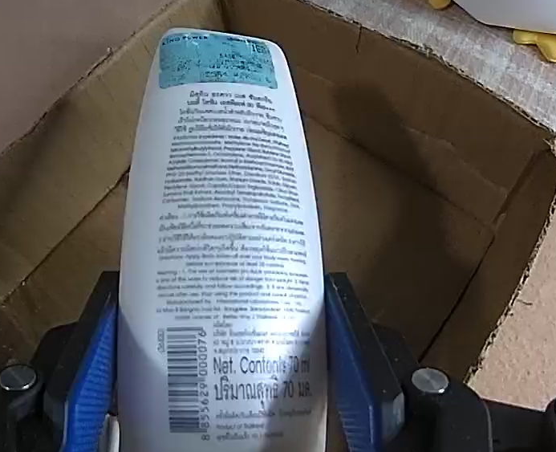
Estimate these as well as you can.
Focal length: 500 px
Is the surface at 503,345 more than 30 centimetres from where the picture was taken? No
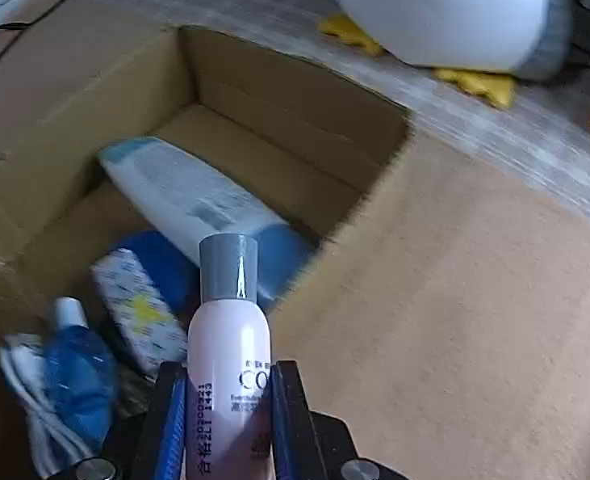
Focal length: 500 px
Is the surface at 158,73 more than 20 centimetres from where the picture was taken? Yes
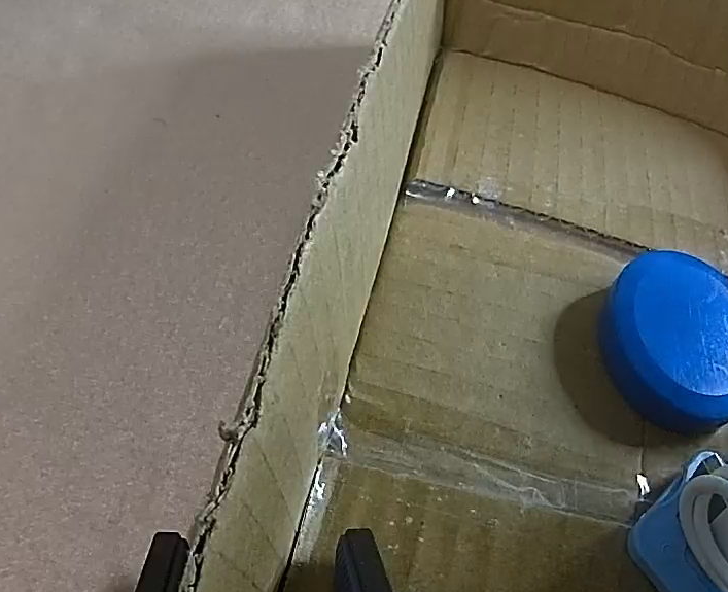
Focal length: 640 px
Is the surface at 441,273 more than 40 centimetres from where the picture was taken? No
